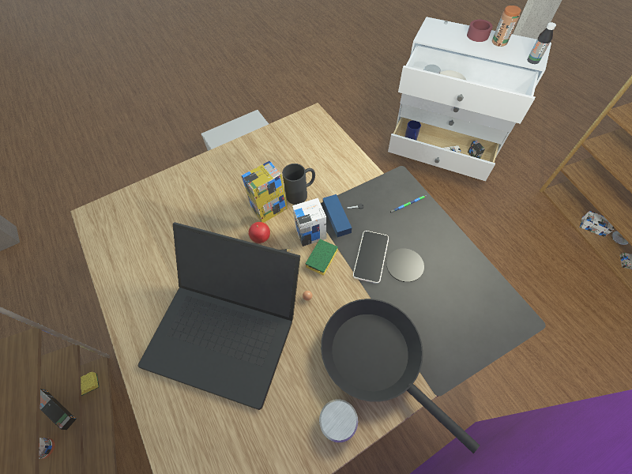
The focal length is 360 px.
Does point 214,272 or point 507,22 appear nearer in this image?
point 214,272

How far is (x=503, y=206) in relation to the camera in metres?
2.081

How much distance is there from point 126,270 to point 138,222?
0.537ft

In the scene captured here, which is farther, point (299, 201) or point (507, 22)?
point (507, 22)

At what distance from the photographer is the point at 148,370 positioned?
882mm

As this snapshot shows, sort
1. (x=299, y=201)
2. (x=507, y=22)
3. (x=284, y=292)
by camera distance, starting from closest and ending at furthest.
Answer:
(x=284, y=292) → (x=299, y=201) → (x=507, y=22)

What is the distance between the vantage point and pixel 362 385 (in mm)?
854

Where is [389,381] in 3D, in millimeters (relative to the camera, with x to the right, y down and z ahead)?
(174, 340, 858)

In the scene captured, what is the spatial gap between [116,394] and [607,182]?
2619 mm

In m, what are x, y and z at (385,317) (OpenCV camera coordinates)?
(0.178, 0.206, 0.933)

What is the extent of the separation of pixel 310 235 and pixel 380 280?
0.228m

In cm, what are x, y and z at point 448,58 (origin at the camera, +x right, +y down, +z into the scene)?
(62.6, -84.7, 172.0)

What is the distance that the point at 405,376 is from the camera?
0.851 m

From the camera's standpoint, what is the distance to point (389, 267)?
1.008m

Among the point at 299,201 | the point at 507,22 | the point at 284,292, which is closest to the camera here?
the point at 284,292

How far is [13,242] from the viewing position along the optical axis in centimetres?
203.4

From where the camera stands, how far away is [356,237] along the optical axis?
106.5cm

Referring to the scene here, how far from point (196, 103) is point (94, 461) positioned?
86.31 inches

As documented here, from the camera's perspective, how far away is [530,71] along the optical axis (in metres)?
1.615

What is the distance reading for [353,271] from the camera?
3.314 ft

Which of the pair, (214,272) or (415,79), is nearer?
(214,272)

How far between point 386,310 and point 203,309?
47.7cm

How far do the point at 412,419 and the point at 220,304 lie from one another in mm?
1066
